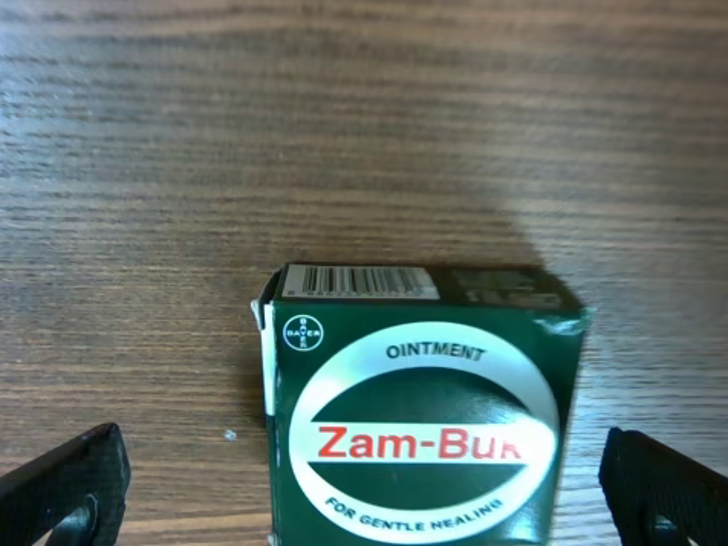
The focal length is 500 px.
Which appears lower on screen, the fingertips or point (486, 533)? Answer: Point (486, 533).
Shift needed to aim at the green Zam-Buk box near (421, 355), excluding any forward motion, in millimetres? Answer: Right by 9 millimetres, up by 16 millimetres.
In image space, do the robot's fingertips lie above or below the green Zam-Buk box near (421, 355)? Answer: Below.
